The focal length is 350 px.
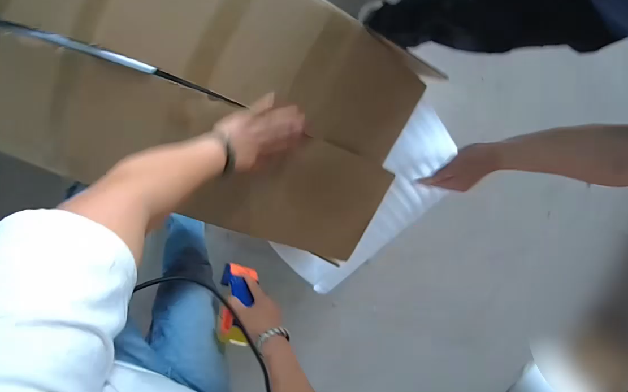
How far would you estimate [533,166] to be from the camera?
0.479 metres

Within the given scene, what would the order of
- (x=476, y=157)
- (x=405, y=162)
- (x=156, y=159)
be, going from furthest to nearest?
1. (x=405, y=162)
2. (x=476, y=157)
3. (x=156, y=159)

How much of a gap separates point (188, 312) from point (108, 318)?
1.513ft

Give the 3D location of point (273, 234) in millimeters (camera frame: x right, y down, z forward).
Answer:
(-76, 73, 654)

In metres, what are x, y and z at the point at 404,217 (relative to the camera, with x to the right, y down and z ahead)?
(0.240, 0.056, 0.905)

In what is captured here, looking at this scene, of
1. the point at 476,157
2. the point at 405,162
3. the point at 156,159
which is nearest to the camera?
the point at 156,159

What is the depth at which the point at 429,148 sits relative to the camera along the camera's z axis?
814mm

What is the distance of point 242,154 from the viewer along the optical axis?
527 mm

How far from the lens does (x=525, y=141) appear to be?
47.4 cm

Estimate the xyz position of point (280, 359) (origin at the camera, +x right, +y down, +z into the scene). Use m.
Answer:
(-0.050, 0.241, 0.473)

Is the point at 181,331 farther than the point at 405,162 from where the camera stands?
No

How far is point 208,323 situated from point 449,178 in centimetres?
50.6

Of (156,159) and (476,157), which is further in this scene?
(476,157)

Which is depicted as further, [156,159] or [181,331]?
[181,331]

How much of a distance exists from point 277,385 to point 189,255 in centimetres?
41.8

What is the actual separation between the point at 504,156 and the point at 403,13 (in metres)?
0.461

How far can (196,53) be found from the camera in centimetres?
46.6

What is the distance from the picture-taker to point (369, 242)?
0.904 meters

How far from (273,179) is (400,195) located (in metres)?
0.387

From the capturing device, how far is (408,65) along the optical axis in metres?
0.605

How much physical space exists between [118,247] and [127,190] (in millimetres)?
75

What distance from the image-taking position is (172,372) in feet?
1.474

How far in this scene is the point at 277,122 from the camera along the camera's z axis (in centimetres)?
54.0
